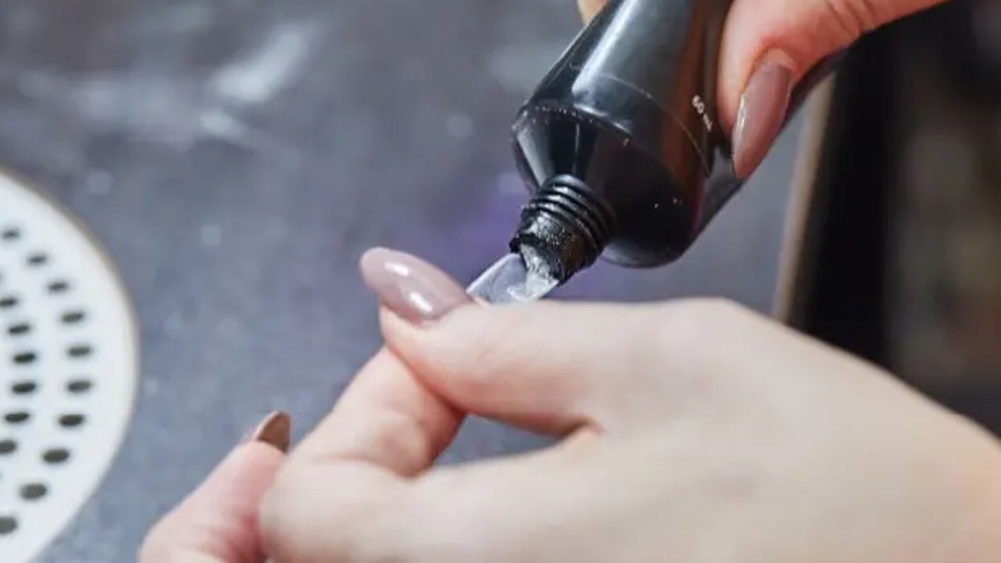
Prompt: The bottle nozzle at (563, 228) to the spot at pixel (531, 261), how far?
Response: ~1.1 cm

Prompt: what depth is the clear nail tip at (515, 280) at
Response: I'd say 36.7 cm.

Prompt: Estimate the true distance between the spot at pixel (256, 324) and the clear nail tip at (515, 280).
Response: Roughly 6.0 cm.

